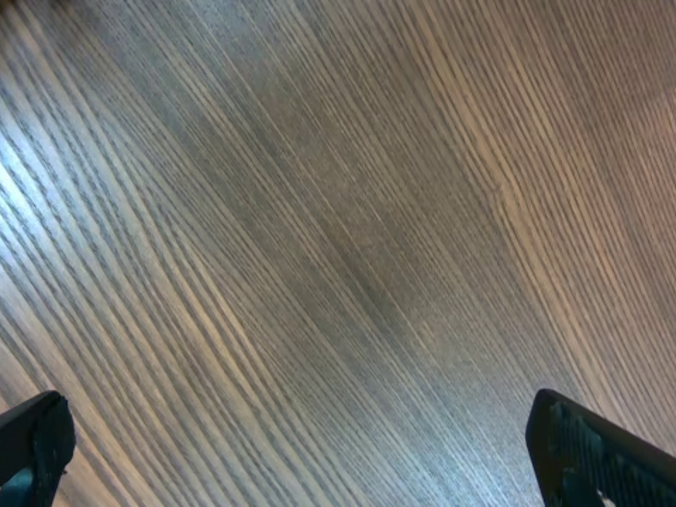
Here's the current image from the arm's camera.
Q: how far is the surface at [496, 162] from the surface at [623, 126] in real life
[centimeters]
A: 5.7 centimeters.
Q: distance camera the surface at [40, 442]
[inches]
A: 3.2 inches.
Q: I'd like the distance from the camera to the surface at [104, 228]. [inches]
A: 7.3 inches.
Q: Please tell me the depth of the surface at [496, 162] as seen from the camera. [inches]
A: 7.9 inches.
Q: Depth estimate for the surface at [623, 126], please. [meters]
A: 0.204 meters.
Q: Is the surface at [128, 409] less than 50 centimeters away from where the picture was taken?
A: Yes.
